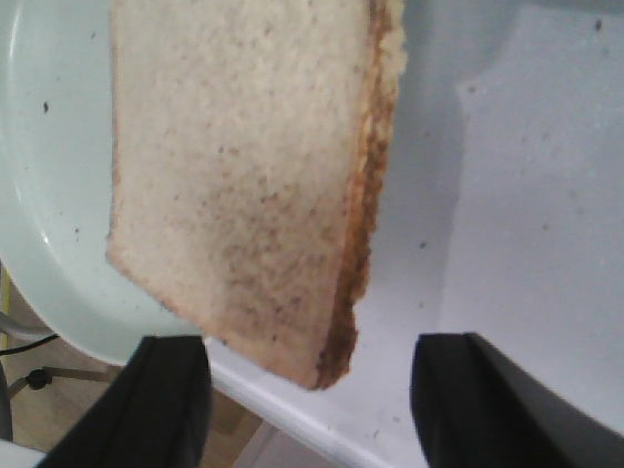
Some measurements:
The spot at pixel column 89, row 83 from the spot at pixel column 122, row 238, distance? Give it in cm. ~7.5 cm
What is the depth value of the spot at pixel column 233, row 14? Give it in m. ~0.143 m
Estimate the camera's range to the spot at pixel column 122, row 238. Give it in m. ~0.190 m
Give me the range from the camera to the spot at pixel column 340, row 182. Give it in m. ~0.127 m
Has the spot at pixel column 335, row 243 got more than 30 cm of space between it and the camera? no
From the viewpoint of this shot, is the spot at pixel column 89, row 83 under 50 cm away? yes
